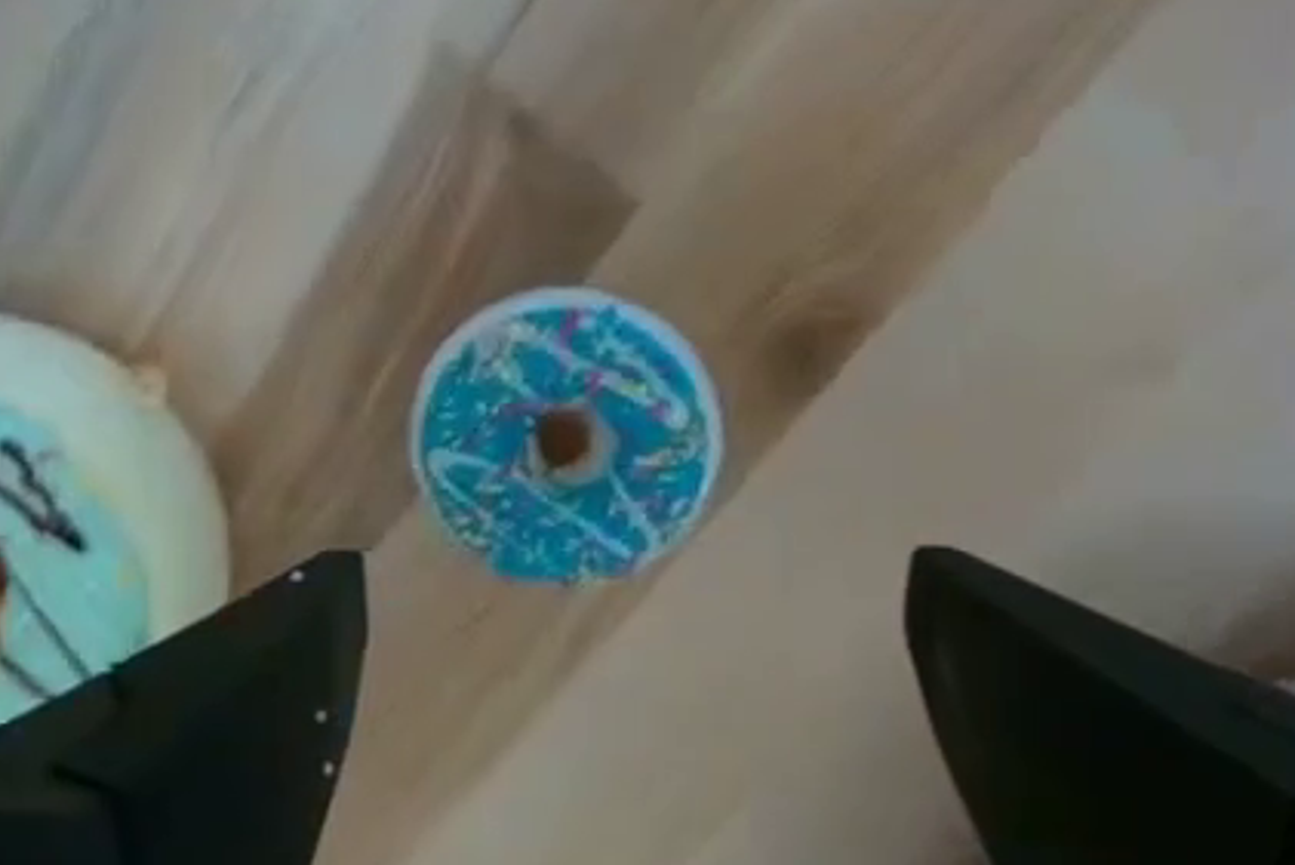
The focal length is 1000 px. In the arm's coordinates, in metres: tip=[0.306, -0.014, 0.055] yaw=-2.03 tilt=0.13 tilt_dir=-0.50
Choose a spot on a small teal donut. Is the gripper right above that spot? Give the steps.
Small teal donut: at (561, 441)
Going straight down, the gripper lands at: (620, 488)
Error right in the image: about -0.009 m
Error up in the image: about 0.007 m
Image right, in the arm's axes = (cos(yaw), sin(yaw)) = (cos(-2.03), sin(-2.03)) = (-0.443, -0.896)
Image up, in the arm's axes = (-sin(yaw), cos(yaw)) = (0.896, -0.443)
Move = error right * image right + error up * image up = -0.009 * (-0.443, -0.896) + 0.007 * (0.896, -0.443) = (0.010, 0.005) m
Goal = tip + move = (0.306, -0.014) + (0.010, 0.005) = (0.316, -0.009) m
Distance to move = sqrt(0.010^2 + 0.005^2) = 0.011 m
Lined up (within 0.02 m)? 0.011 < 0.02, so yes
